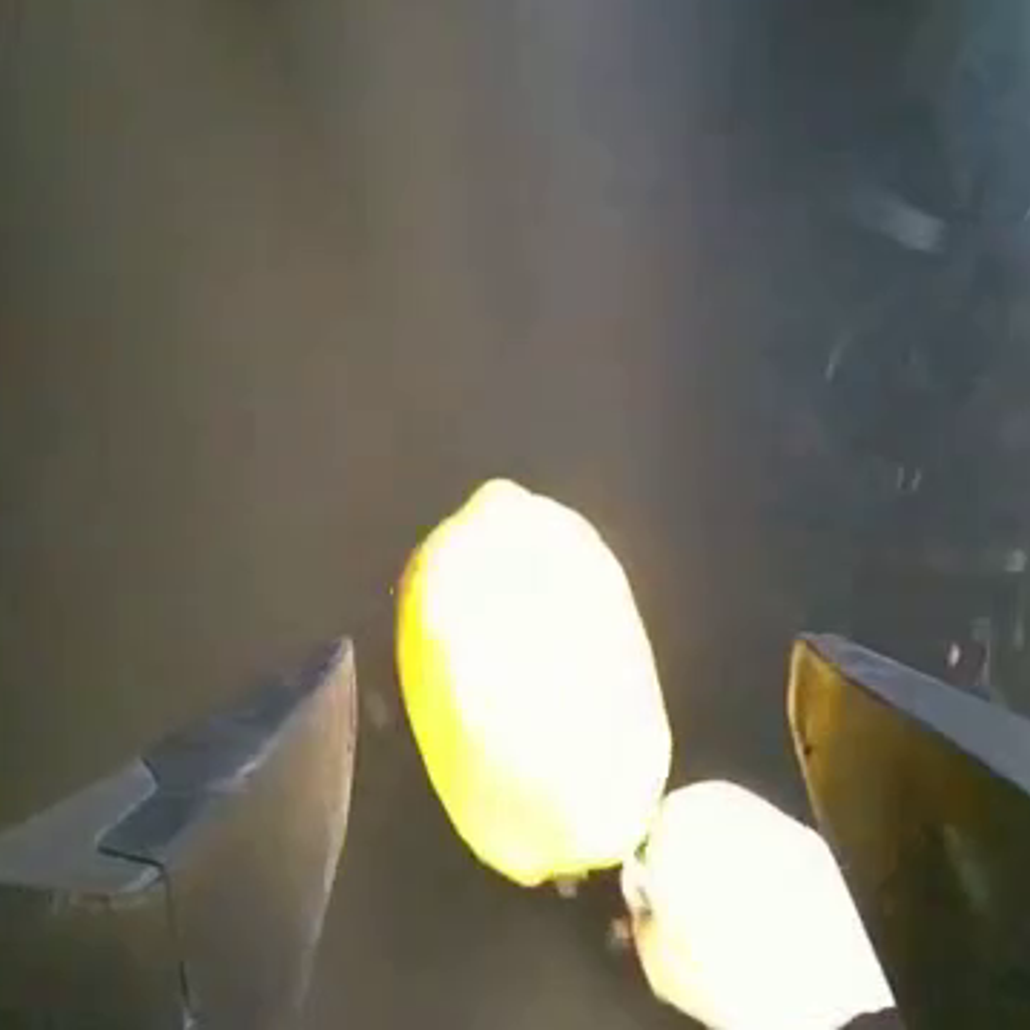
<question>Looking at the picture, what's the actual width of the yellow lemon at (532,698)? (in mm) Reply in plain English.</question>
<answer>In reality, the yellow lemon at (532,698) is 45 mm wide.</answer>
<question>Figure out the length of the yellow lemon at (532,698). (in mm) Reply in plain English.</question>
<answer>The maximum extent of the yellow lemon at (532,698) is roughly 69 mm.</answer>
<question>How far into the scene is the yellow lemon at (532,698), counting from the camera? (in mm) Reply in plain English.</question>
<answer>The camera is separated from the yellow lemon at (532,698) by 148 mm.</answer>
